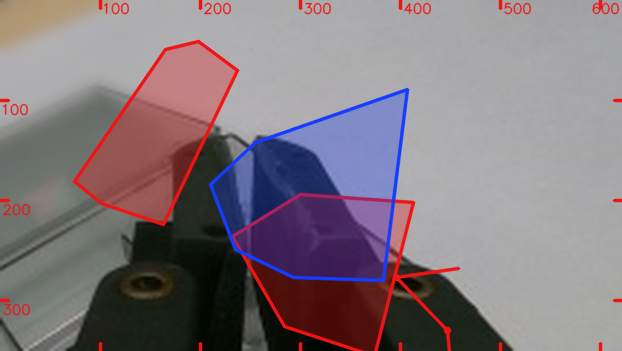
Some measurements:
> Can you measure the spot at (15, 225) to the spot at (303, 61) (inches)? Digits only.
7.8
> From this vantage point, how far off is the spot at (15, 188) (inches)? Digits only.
11.5
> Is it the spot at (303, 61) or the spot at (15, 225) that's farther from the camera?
spot at (303, 61)
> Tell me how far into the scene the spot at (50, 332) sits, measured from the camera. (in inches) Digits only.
9.2
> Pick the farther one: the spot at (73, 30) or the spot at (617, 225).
spot at (73, 30)
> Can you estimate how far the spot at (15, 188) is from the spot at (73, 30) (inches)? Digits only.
6.1
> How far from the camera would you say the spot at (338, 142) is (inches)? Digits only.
13.3
